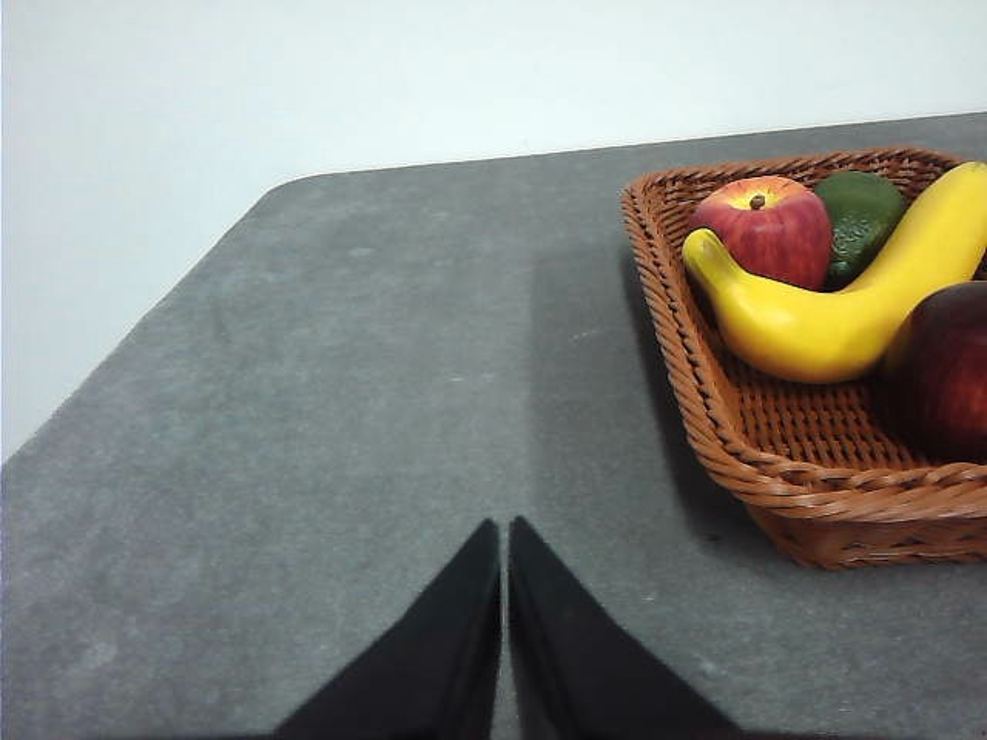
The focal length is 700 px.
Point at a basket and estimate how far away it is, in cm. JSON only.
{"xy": [838, 492], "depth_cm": 19.9}
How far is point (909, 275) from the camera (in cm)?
31.5
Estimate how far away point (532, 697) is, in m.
0.100
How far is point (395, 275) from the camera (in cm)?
49.8
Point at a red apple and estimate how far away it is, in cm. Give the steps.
Pixel: (768, 219)
Opposite edges: (698, 205), (830, 242)
Size in the image = √((830 - 698)² + (242 - 205)²) = 137 px
Real size ≈ 6.4 cm
Distance from the camera = focal length · real size / size in the image = 700 · 6.4 / 137 = 32.7 cm
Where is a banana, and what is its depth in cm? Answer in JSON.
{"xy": [799, 335], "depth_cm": 29.2}
